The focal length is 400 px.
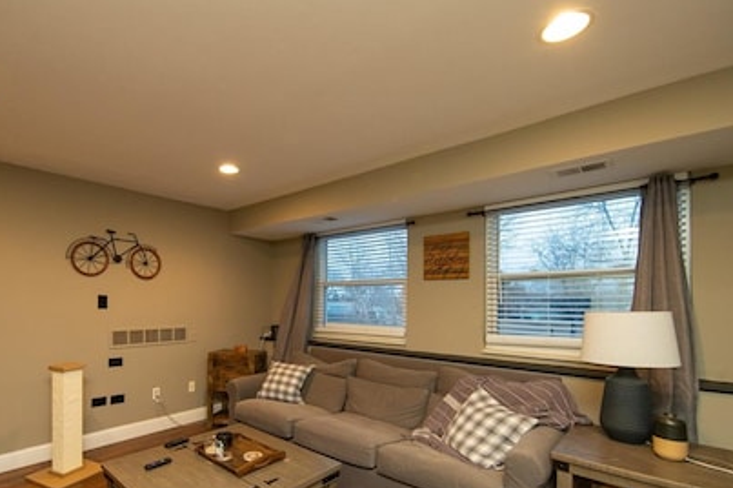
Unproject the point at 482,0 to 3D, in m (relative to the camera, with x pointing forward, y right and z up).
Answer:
(1.58, 0.36, 0.80)

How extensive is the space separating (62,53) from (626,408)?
10.2 ft

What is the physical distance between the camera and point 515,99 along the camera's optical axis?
2.29 m

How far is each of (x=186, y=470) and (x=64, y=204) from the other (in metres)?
2.52

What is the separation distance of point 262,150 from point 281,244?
7.51ft

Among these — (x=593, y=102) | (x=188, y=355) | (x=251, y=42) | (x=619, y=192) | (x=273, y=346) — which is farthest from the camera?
(x=273, y=346)

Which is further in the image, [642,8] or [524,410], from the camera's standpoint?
[524,410]

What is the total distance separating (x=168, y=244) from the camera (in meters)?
3.80

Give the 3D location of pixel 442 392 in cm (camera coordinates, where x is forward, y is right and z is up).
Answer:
(309, 55, -116)

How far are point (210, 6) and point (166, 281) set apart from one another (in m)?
2.98

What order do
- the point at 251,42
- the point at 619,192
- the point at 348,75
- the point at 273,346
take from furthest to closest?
the point at 273,346 → the point at 619,192 → the point at 348,75 → the point at 251,42

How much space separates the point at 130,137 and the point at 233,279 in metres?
2.30

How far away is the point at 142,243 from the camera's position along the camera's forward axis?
11.8 feet

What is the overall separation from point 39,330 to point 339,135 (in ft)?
9.13

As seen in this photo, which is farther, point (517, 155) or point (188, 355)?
point (188, 355)

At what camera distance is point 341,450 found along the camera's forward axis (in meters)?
2.52

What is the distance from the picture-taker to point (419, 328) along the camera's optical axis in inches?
142

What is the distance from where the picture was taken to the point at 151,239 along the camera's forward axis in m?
3.66

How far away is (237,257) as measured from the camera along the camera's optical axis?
4512 mm

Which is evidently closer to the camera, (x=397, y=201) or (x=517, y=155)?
(x=517, y=155)

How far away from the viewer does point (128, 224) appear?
11.4 feet

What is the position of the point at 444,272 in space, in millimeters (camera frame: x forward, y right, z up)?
(3534, 604, -272)

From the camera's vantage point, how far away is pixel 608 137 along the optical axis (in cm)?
236
